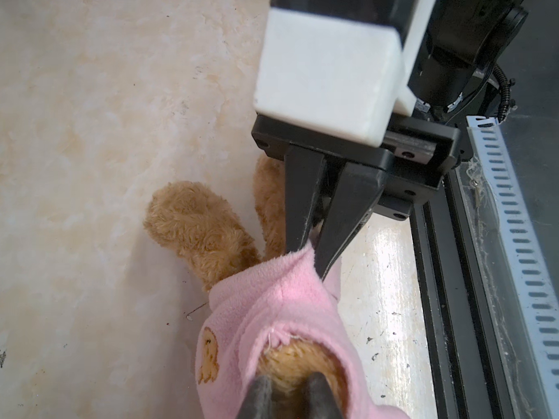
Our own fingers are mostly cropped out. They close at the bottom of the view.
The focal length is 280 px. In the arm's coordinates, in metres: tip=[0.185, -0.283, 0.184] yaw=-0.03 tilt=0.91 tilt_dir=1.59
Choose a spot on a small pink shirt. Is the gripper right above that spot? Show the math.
Small pink shirt: pixel (272, 304)
Spot straight below the gripper: (283, 394)
Offset right in the picture ≈ -0.006 m
Offset up in the picture ≈ 0.031 m
Picture right, in the arm's axes = (cos(yaw), sin(yaw)) = (cos(-0.03), sin(-0.03)) = (1.000, -0.030)
Picture up, in the arm's axes = (-sin(yaw), cos(yaw)) = (0.030, 1.000)
Move = offset right × picture right + offset up × picture up = -0.006 × (1.000, -0.030) + 0.031 × (0.030, 1.000) = (-0.005, 0.031) m
Goal = tip + move = (0.185, -0.283) + (-0.005, 0.031) = (0.180, -0.252) m
Distance to move = √((-0.005)² + 0.031²) = 0.031 m
Lined up (within 0.02 m)? 0.031 ≥ 0.02, so no
